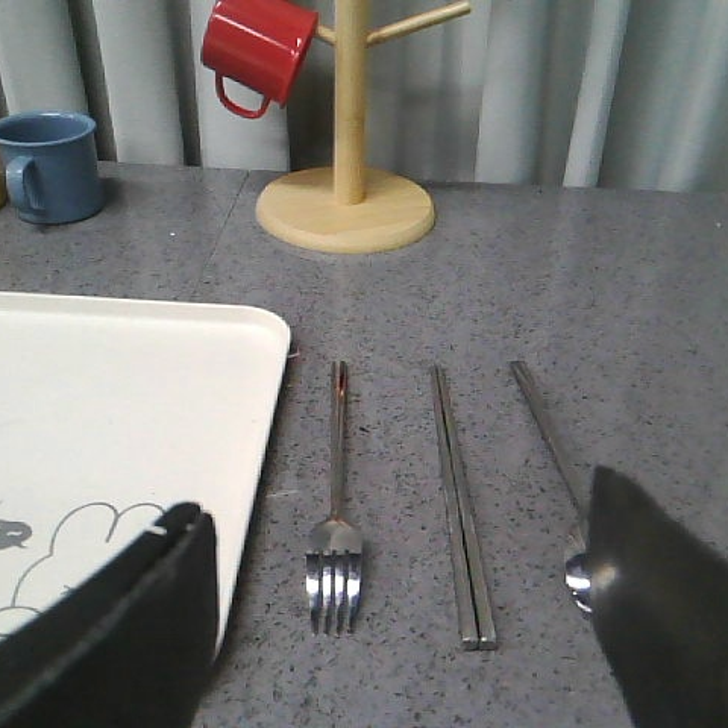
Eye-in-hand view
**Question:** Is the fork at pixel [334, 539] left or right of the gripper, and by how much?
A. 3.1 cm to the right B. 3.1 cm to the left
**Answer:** B. 3.1 cm to the left

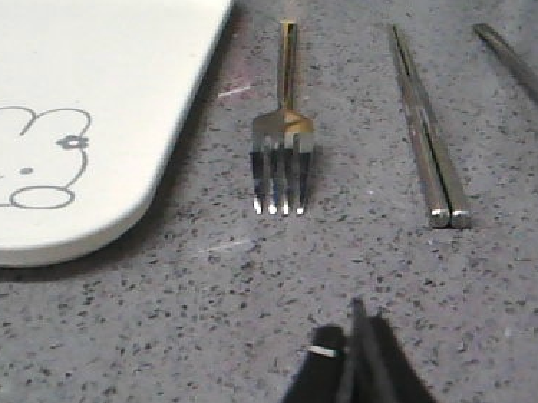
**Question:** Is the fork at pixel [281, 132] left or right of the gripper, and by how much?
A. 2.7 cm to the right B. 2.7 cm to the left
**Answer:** B. 2.7 cm to the left

